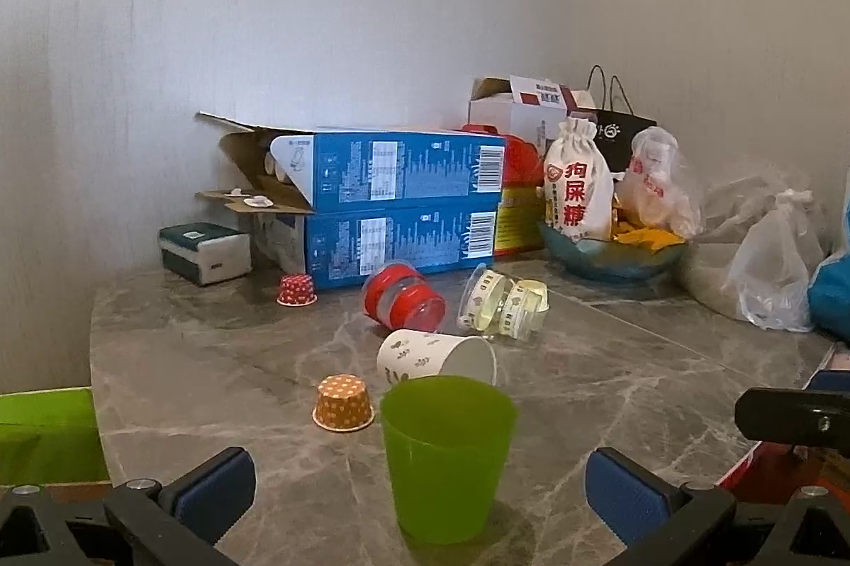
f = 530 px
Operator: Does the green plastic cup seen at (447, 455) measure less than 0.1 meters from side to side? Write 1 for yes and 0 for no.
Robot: 1
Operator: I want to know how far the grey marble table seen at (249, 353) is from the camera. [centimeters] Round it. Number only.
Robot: 51
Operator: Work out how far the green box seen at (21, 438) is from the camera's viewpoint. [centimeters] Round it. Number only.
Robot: 38
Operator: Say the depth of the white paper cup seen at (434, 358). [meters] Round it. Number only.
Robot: 0.39
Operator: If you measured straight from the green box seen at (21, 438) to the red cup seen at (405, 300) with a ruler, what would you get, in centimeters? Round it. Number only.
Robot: 40
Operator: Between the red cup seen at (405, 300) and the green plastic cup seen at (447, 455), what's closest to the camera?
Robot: green plastic cup
